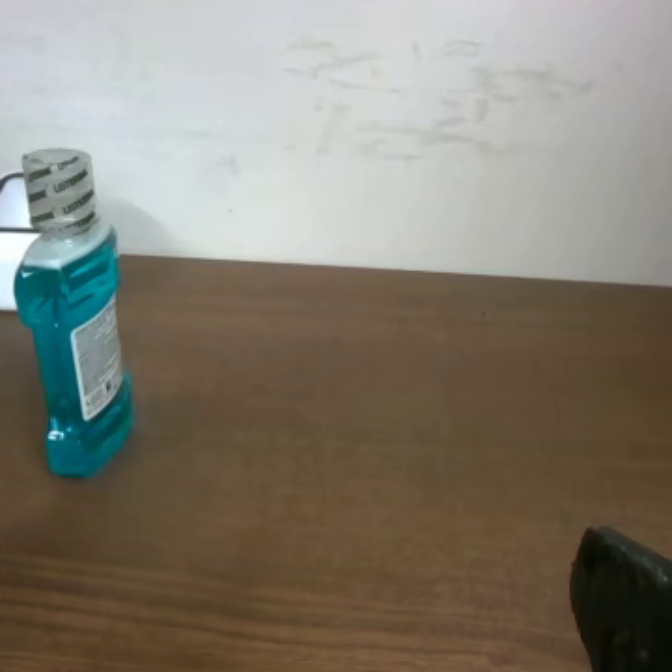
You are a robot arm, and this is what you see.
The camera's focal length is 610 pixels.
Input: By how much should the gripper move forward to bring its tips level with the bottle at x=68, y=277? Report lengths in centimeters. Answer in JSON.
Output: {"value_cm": 20.0}
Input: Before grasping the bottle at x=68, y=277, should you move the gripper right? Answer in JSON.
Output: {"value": false}
